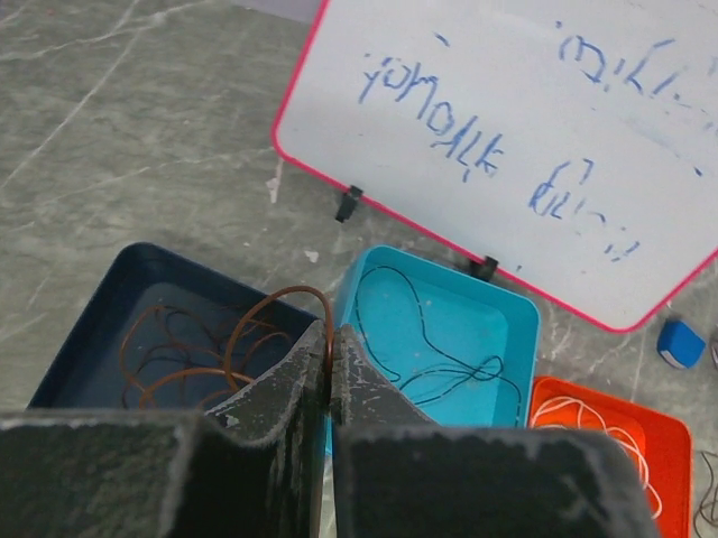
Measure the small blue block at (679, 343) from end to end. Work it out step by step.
Physical span ≈ 4.9 cm
Opposite edges: (665, 360), (693, 329)
Span in pixels = √((693 − 665)² + (360 − 329)²) = 42 px
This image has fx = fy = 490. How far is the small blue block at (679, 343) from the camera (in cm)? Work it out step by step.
Distance from the camera = focal length × physical span / span in pixels = 490 × 4.9 / 42 = 57.2 cm
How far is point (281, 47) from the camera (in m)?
0.522
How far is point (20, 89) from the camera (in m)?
0.436
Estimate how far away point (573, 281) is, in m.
0.479
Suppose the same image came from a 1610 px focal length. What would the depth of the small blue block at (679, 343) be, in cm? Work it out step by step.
Distance from the camera = focal length × physical span / span in pixels = 1610 × 4.9 / 42 = 187.8 cm
